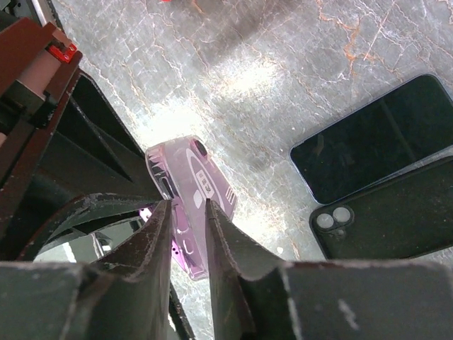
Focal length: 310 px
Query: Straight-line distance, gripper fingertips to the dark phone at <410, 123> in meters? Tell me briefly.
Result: Estimated at 0.252 meters.
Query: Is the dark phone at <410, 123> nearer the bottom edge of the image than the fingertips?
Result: No.
